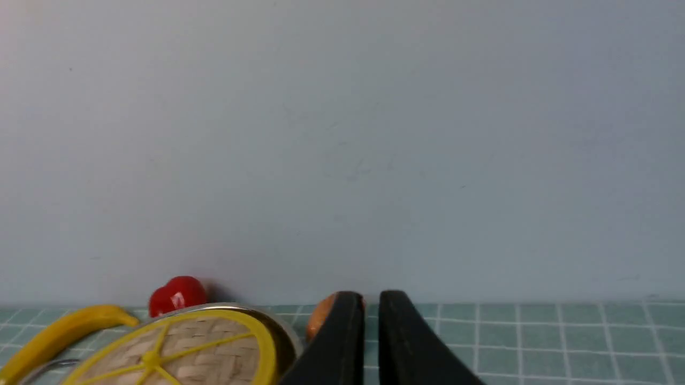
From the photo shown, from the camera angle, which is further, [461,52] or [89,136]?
[89,136]

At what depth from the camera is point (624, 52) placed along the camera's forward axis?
1.331 ft

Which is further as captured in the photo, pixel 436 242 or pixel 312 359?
pixel 436 242

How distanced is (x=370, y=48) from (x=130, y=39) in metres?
0.242

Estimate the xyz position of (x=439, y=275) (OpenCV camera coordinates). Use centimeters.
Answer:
(11.2, 9.0, 56.2)

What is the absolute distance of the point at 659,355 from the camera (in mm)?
468

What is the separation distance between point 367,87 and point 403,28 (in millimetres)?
65

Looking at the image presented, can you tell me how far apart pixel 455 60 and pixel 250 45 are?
194 millimetres

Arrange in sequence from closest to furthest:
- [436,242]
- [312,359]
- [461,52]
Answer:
[312,359], [461,52], [436,242]

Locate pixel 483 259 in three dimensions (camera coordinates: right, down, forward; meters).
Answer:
(0.156, 0.069, 0.539)

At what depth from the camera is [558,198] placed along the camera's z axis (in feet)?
1.597

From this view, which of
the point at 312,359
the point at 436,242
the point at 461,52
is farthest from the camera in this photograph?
the point at 436,242

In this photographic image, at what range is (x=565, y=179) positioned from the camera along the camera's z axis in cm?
47.7

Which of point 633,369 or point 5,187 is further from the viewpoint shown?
point 5,187

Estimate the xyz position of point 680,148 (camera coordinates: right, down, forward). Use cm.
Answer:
(30.8, -4.4, 44.3)

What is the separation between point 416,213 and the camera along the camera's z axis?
1.716 ft

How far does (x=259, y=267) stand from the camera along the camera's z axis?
2.010 ft

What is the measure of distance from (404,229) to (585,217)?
0.601 feet

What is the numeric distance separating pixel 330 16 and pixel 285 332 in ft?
0.988

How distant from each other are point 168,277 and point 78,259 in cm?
13.4

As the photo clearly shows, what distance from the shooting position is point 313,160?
516 mm

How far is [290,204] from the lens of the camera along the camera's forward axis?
0.550 metres

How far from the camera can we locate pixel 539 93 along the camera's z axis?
0.441 m
